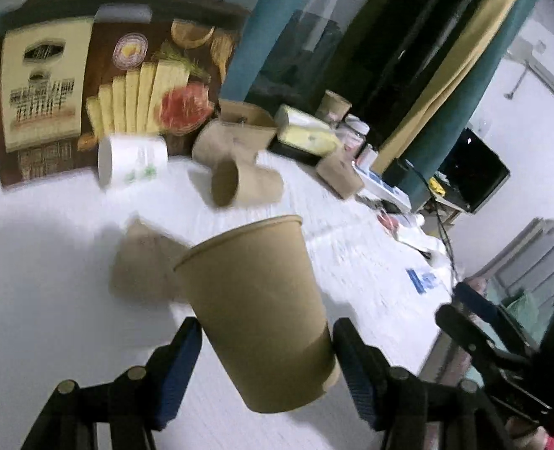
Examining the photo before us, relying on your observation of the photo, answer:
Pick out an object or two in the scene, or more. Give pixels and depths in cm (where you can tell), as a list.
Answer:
- plain brown cup (258, 305): 9.3 cm
- table (17, 297)
- fallen cup (143, 263): 17.9 cm

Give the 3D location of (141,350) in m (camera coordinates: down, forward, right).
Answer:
(0.105, 0.180, -0.117)

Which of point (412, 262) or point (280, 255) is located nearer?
point (280, 255)

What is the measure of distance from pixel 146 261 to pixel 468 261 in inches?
88.80

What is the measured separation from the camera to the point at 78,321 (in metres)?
0.166

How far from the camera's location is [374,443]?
195 mm

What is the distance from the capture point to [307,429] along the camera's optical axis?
188 millimetres

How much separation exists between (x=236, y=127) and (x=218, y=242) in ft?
1.231

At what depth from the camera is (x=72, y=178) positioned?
0.869ft

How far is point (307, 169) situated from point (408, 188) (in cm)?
71.7

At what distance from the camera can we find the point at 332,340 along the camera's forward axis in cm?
11.0

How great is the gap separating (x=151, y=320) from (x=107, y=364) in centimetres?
6.1

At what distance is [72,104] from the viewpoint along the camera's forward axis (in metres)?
0.208

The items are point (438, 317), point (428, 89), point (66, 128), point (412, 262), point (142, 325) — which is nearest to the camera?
point (438, 317)

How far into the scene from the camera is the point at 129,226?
0.182 meters

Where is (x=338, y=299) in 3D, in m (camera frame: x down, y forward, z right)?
(0.096, 0.321, 0.081)

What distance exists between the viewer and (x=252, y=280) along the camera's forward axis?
93 mm

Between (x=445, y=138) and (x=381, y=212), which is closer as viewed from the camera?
(x=381, y=212)
